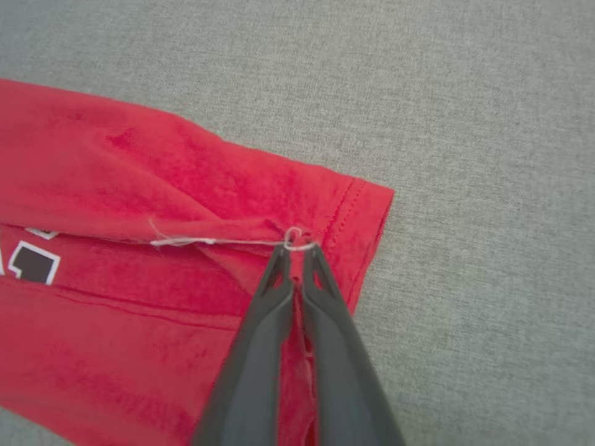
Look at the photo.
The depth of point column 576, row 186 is 5 in.
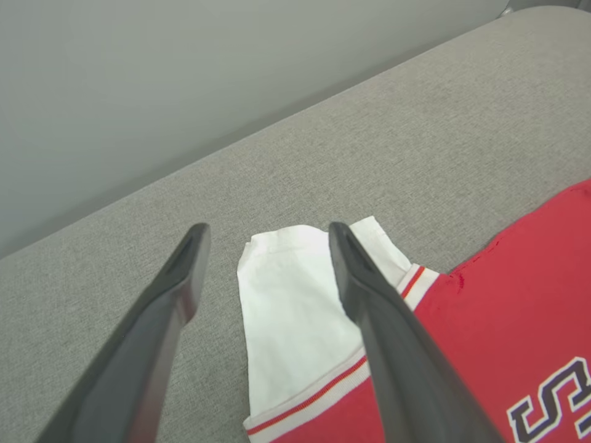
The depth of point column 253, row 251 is 9 in.
